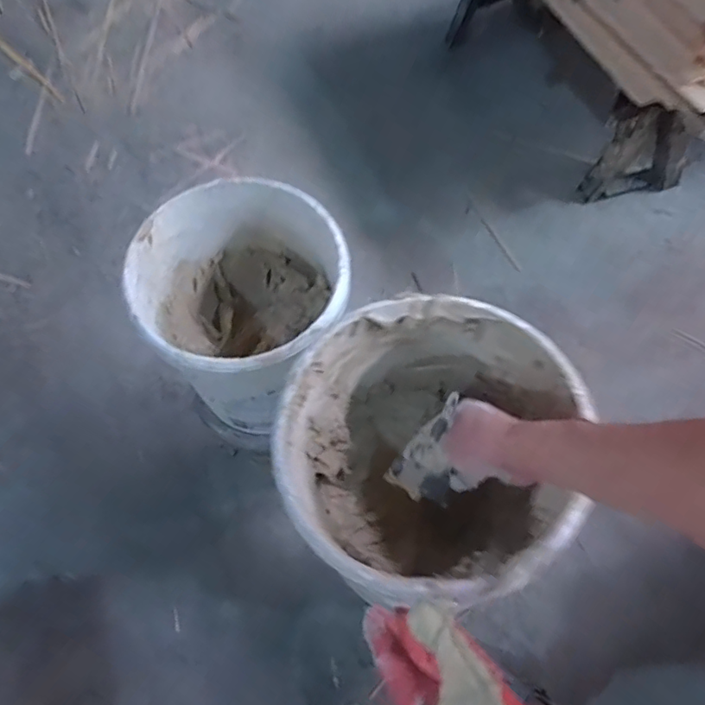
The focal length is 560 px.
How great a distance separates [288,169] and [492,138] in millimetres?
631

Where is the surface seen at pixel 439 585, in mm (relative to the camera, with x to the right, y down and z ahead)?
(77, 205, 493)

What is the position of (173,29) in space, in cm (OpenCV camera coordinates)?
(-66.1, -118.9, 205.8)

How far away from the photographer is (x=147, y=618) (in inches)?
45.25

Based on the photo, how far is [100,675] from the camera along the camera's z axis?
3.705 ft

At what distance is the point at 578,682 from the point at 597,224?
3.765 ft

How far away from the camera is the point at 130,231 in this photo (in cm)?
165.0

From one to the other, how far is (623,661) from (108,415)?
4.146 ft

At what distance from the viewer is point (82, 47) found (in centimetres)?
195.0

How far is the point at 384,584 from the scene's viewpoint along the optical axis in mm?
494

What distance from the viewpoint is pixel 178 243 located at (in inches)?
34.01

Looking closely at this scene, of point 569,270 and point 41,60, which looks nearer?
point 569,270

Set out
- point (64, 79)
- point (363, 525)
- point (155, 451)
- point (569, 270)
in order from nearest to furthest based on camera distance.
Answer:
1. point (363, 525)
2. point (155, 451)
3. point (569, 270)
4. point (64, 79)

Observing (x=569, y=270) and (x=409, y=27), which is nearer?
(x=569, y=270)

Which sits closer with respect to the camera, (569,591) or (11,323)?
(569,591)

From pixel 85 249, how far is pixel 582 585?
1.552 metres

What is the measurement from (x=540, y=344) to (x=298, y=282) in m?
0.482

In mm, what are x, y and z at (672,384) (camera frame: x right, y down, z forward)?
(783, 79, 1365)

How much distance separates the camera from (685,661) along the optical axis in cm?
113.2

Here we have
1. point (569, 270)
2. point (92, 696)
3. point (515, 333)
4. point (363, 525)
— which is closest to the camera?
point (515, 333)

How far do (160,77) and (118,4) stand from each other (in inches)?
17.77

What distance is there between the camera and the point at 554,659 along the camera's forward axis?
1.105 meters

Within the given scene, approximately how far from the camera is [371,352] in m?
0.687
